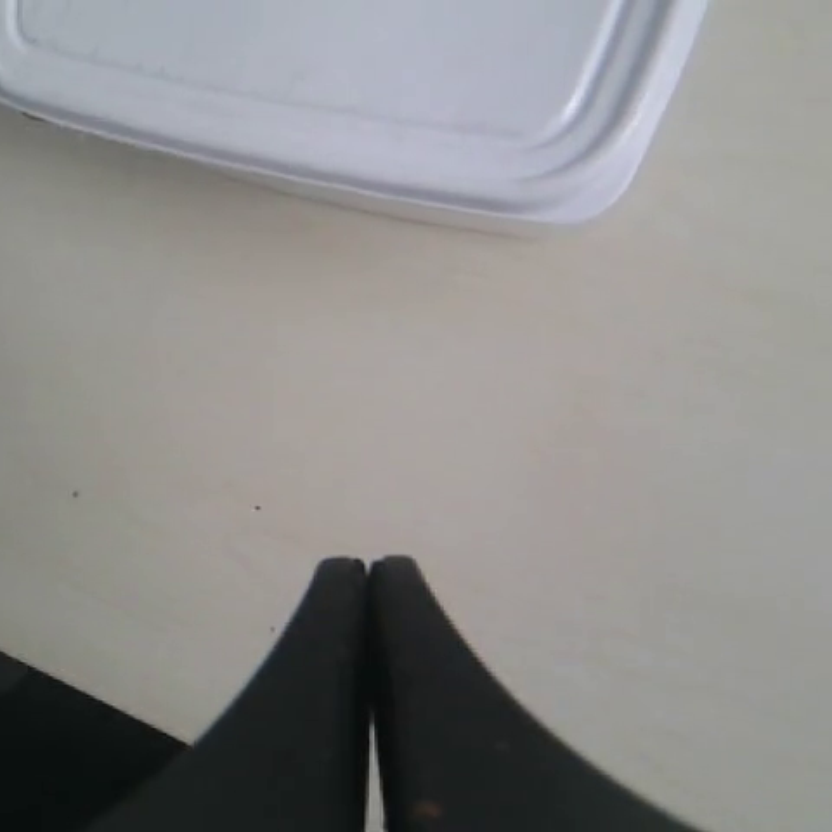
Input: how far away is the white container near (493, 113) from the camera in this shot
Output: 18.9cm.
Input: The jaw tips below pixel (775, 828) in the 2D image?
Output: No.
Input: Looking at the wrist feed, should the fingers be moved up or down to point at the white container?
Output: Up.
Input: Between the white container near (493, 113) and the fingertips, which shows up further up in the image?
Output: The white container near (493, 113).
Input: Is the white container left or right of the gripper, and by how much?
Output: Right 2.9cm.
